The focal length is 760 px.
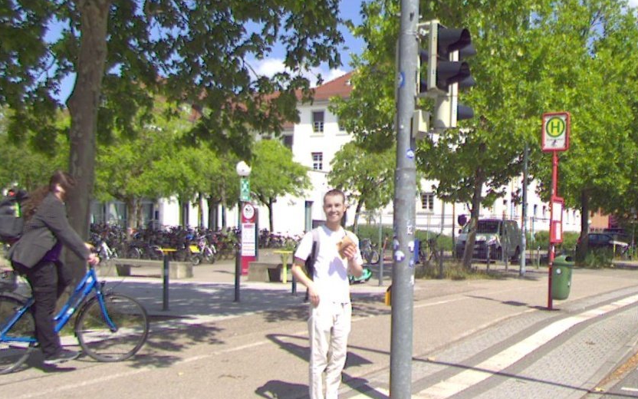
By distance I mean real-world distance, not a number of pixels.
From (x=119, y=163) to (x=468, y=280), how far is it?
15036 mm

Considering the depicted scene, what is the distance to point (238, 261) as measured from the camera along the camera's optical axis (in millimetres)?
13078

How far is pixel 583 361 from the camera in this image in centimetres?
849

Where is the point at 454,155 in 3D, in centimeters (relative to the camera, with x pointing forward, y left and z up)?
(1927, -348, 108)

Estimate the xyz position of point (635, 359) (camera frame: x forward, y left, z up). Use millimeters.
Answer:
(9006, -3901, -1892)

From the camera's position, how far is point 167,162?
26850 mm

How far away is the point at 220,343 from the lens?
8.82 m

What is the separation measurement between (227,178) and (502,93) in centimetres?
1547

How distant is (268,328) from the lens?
9890 mm

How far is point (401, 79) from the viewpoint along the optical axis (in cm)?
657

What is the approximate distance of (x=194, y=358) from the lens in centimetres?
804

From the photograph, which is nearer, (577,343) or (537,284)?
(577,343)

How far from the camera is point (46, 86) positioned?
45.7 feet

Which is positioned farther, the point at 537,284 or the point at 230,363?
the point at 537,284

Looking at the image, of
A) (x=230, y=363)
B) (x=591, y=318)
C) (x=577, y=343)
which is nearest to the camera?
(x=230, y=363)

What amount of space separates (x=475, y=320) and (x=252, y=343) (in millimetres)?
3580

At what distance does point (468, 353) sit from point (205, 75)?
23.2ft

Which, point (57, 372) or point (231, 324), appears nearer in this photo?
point (57, 372)

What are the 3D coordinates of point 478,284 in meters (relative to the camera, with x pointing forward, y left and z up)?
(17.09, -3.68, -1.87)

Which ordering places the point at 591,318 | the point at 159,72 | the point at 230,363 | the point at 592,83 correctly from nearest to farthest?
1. the point at 230,363
2. the point at 591,318
3. the point at 159,72
4. the point at 592,83

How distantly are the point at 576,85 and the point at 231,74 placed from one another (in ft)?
33.5

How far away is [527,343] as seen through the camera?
9389 mm

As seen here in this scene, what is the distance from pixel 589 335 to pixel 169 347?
214 inches
